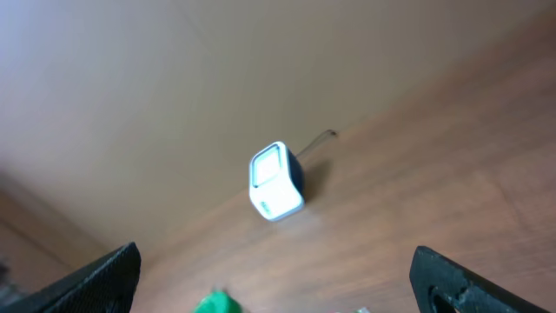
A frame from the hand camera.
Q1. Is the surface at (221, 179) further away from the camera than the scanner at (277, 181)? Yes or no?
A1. Yes

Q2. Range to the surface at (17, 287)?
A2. The depth is 0.777 meters.

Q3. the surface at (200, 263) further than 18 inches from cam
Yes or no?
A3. Yes

